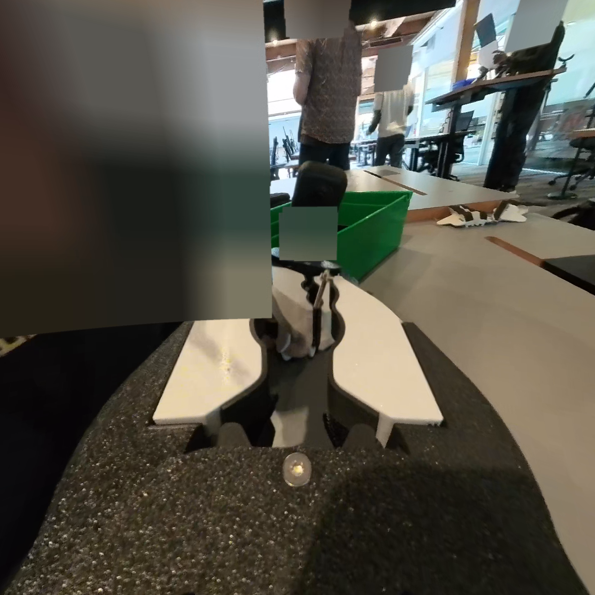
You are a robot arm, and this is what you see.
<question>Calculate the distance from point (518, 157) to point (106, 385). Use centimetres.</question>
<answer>That's roughly 393.9 cm.</answer>
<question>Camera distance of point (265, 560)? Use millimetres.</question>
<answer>Depth: 38 mm.</answer>
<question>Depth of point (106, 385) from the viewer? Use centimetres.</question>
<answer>Approximately 20.2 cm.</answer>
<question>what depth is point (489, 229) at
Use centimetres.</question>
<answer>Somewhere near 53.2 cm.</answer>
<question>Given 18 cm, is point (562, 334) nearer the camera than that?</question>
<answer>no</answer>
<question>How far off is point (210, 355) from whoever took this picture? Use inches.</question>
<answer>The camera is 3.1 in from point (210, 355).</answer>
